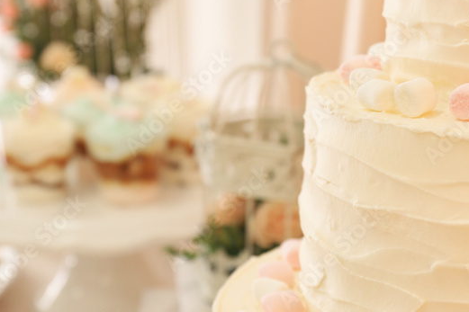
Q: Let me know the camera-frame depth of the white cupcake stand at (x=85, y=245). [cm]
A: 97.1 cm
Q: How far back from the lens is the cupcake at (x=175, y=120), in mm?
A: 1063 mm
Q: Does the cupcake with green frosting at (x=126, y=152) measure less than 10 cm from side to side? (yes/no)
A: yes
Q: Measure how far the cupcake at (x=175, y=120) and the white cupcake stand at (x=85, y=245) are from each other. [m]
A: 0.170 m
